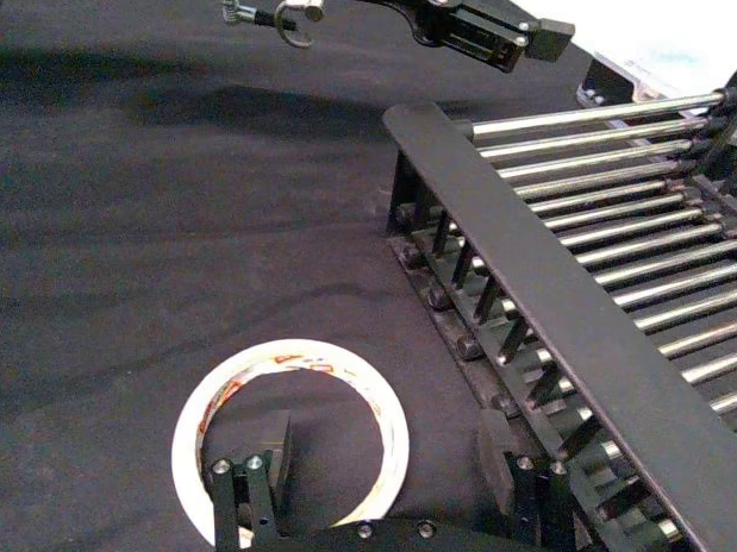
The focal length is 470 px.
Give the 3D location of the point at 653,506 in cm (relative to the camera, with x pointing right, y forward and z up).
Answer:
(10.3, 16.7, -8.4)

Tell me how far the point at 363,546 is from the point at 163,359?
14.2 centimetres

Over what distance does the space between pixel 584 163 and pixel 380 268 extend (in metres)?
0.14

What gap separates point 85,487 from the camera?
0.17 meters

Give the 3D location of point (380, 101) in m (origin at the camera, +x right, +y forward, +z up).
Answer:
(0.010, 0.403, 0.149)

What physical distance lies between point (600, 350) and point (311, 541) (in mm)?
93

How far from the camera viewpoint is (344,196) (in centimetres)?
30.9

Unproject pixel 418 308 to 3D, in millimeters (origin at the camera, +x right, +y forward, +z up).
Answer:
(26, 249, -17)

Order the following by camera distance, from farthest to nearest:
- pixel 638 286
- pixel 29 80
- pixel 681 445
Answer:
pixel 29 80 → pixel 638 286 → pixel 681 445

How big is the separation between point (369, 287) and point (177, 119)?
0.22 m

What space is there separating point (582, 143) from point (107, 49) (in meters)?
0.42

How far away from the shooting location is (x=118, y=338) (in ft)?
0.72

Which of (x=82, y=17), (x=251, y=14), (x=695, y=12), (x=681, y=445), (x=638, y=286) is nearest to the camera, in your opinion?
(x=681, y=445)

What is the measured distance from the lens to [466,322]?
0.723 feet

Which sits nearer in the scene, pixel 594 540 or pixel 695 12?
pixel 594 540

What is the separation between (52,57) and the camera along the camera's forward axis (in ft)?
1.36

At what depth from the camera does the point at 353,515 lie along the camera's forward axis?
0.17 meters

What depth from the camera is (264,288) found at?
0.817 ft

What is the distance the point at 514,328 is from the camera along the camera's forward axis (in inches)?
7.31

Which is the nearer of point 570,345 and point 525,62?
point 570,345

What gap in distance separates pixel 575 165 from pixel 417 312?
0.442ft

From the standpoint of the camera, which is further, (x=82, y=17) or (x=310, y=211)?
(x=82, y=17)

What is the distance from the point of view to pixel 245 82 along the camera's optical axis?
410mm
